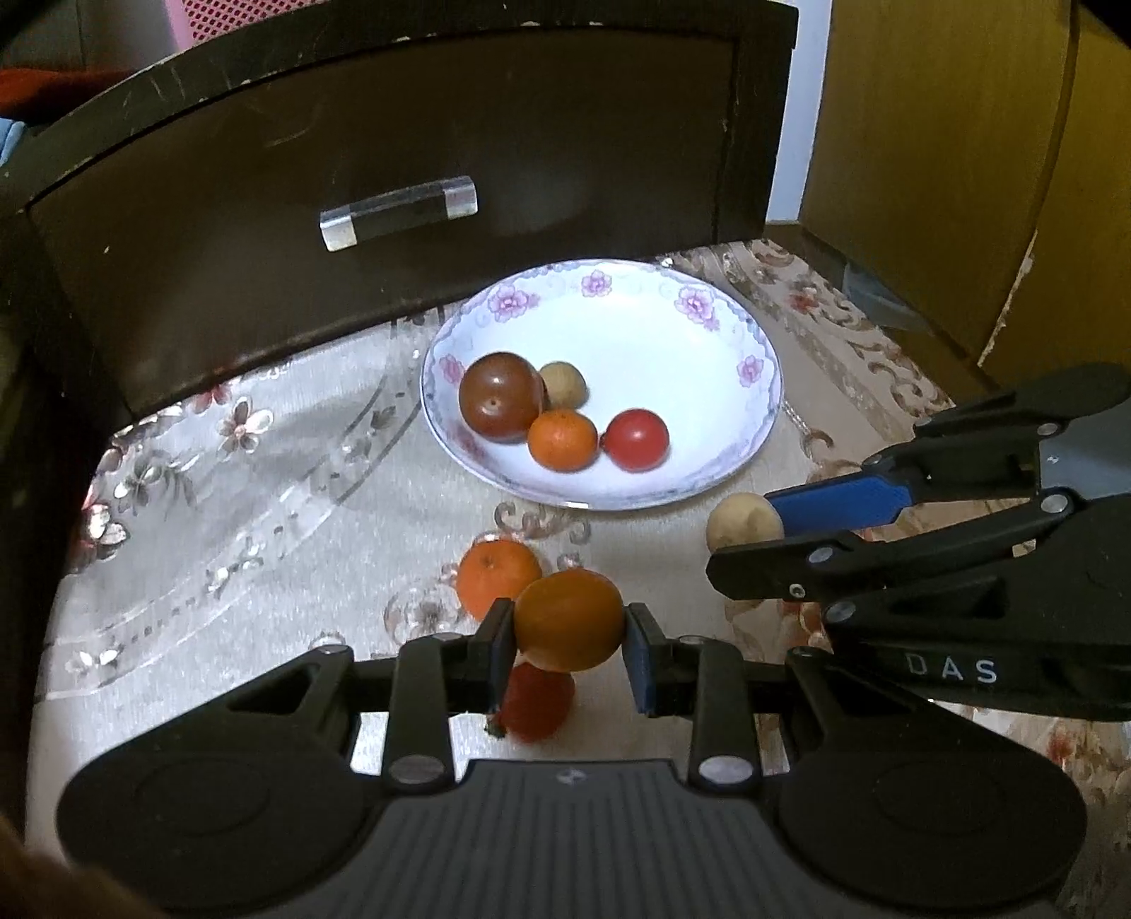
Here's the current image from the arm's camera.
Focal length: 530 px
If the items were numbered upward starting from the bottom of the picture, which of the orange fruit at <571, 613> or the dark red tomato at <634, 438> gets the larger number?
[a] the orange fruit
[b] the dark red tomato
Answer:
b
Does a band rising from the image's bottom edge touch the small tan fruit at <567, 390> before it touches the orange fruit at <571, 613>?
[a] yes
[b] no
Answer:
b
